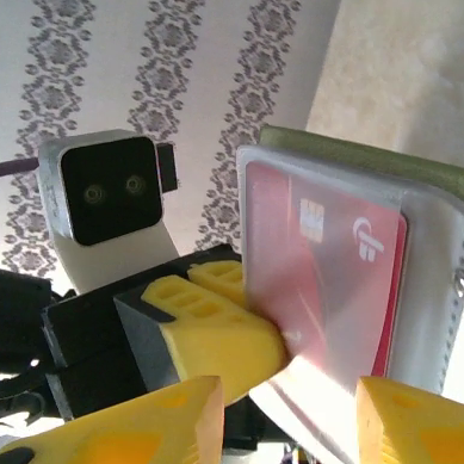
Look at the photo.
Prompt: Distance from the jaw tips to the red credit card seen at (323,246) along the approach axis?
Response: approx. 0.038 m

